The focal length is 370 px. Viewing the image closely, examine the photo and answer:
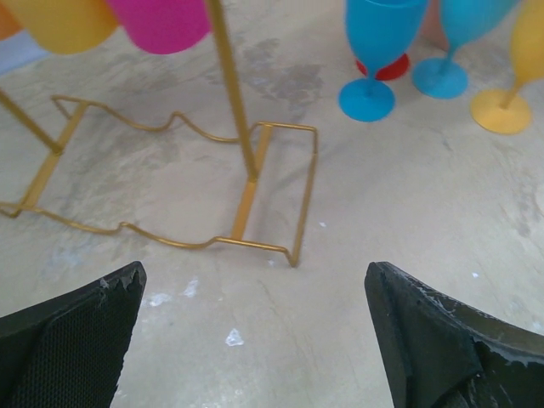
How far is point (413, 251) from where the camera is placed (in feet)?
1.260

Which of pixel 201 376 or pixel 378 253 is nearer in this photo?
pixel 201 376

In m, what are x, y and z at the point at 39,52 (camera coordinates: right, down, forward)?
(-0.359, -0.234, 0.571)

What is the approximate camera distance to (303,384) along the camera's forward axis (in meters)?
0.334

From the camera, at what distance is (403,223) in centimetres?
39.9

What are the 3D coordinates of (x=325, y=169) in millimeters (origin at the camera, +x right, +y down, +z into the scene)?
(65, -41, 438)

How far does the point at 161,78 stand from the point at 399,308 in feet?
1.656

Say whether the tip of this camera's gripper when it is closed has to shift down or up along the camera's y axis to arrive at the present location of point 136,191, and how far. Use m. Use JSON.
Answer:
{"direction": "up", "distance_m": 0.041}

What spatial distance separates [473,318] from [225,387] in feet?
0.992

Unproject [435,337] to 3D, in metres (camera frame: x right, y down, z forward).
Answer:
(0.043, 0.035, 0.093)

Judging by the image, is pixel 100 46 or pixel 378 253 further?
pixel 100 46

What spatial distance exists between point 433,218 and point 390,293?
303mm

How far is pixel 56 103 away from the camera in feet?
1.630

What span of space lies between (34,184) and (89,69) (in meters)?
0.203

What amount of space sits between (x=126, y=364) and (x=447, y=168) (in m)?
0.408

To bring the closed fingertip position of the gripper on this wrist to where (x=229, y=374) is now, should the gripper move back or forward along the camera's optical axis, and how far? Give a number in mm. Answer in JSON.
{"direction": "forward", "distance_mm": 195}

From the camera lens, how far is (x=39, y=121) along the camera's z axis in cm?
50.9

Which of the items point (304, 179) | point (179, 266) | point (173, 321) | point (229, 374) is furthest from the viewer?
point (304, 179)

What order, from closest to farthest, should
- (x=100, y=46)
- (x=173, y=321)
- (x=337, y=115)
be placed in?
(x=173, y=321) → (x=337, y=115) → (x=100, y=46)

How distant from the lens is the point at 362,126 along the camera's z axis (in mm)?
464

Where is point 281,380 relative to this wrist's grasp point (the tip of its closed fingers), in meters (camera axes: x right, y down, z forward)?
(0.013, 0.138, 0.189)

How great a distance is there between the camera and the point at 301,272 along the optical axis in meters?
0.383

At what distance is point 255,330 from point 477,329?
302 mm

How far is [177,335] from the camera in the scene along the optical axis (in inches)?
14.29

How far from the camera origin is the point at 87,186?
45.3 centimetres

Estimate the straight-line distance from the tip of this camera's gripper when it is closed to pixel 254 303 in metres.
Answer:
0.236
